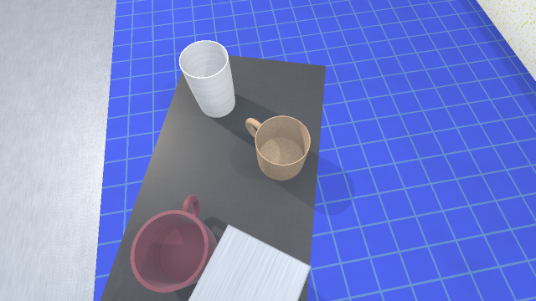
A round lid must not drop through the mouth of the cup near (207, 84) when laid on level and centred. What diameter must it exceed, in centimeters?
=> Approximately 6.7 cm.
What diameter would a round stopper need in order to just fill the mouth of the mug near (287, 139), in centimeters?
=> Approximately 7.5 cm.
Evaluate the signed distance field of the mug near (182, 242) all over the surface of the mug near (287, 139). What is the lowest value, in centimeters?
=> Approximately 10.1 cm.
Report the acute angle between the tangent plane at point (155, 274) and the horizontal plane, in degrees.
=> Approximately 88°.
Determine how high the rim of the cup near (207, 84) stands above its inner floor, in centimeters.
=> Approximately 10.8 cm.
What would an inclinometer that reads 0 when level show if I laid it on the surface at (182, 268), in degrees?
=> Approximately 0°.
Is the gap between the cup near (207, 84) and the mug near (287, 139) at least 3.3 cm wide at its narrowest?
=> Yes.
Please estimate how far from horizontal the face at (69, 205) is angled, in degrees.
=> Approximately 0°.
